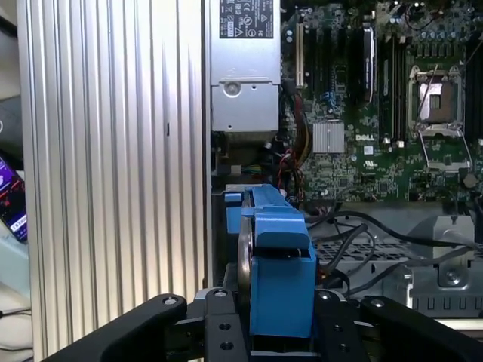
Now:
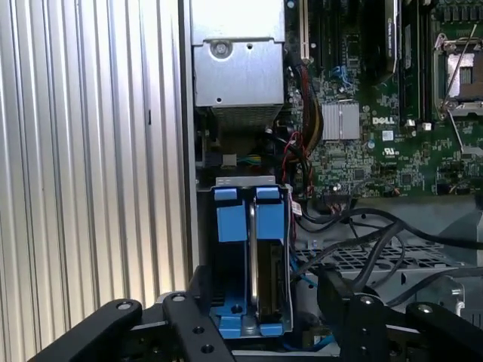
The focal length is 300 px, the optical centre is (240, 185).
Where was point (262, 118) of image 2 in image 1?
[262, 136]
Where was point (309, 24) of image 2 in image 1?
[304, 56]
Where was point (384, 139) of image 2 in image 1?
[365, 153]
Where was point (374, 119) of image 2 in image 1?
[357, 136]
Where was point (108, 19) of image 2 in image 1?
[135, 46]
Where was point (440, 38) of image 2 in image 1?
[414, 69]
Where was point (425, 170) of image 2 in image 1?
[399, 180]
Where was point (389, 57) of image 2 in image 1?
[366, 89]
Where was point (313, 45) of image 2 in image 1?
[307, 74]
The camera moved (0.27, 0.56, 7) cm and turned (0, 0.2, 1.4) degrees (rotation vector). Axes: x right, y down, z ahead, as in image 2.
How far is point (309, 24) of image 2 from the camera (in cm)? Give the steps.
Same point in image 1: (304, 56)
Lens distortion: small
Without the rotation = (304, 56) rotated by (0, -0.2, -1.4) degrees = (300, 55)
Disparity in y = 55 − 24 = 31 px
Pixels from centre = 55 − 185 = -130 px
Depth = (focal length × move down − pixels from centre × move ahead) / disparity = (300 × 0.56 − (-130) × 7) / 31 = (168 − (-910)) / 31 = 1078 / 31 = 34.8 cm
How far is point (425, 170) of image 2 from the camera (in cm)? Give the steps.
Same point in image 1: (399, 180)
Lens distortion: small
Without the rotation = (399, 180) rotated by (0, -0.2, -1.4) degrees = (397, 176)
Disparity in x = 397 − 425 = -28 px
Pixels from centre = 397 − 240 = 157 px
Depth = (focal length × move right − pixels from centre × move ahead) / disparity = (300 × 0.27 − 157 × 7) / (-28) = (81 − 1099) / (-28) = -1018 / (-28) = 36.4 cm
